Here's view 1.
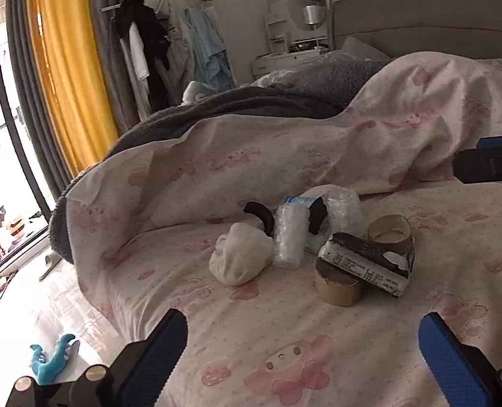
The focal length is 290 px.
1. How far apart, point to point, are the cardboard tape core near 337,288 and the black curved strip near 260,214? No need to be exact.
Estimated: 7 inches.
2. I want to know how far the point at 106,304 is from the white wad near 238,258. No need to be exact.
I'd say 12 inches.
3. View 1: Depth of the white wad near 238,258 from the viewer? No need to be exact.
Depth: 11 inches.
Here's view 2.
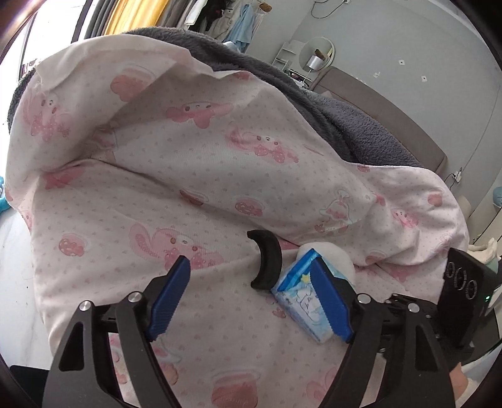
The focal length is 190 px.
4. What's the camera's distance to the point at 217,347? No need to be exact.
Close to 4 inches.
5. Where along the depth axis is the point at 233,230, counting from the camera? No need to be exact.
The camera is 8 inches from the point at 233,230.
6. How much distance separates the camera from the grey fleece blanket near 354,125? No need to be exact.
About 11 inches.
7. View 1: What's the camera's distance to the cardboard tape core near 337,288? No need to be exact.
I'd estimate 9 inches.
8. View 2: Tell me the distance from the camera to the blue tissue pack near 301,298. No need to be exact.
The depth is 6 inches.
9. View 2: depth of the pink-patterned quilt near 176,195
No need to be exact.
Estimated at 7 inches.
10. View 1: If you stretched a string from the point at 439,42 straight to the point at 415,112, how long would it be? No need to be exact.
It comes to 61 inches.
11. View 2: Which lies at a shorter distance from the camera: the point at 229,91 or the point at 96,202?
The point at 96,202 is nearer the lens.
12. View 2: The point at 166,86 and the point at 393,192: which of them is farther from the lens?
The point at 393,192 is farther.
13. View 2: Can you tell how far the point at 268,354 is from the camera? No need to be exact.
About 4 inches from the camera.
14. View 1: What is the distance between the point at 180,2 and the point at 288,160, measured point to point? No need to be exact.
I'd say 81 inches.
